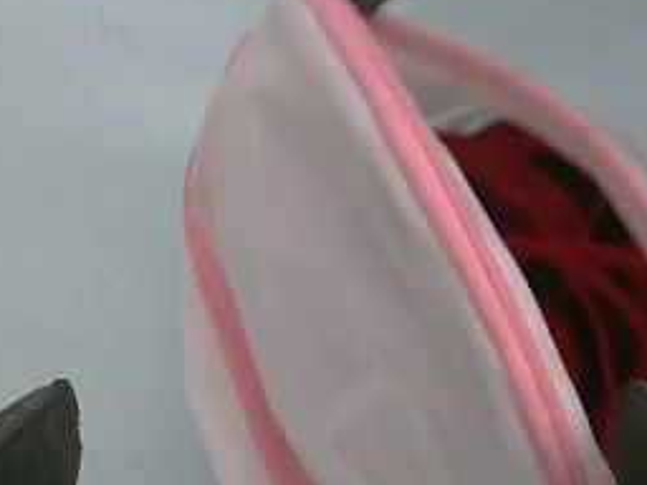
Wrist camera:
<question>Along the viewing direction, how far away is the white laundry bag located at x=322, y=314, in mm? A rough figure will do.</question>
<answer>Approx. 167 millimeters</answer>
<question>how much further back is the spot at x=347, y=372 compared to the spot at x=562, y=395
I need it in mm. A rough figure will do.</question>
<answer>Approx. 28 millimeters</answer>
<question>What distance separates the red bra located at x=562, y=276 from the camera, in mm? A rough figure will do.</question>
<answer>Approx. 206 millimeters</answer>
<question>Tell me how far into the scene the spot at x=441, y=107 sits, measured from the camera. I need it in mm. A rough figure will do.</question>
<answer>Approx. 205 millimeters</answer>
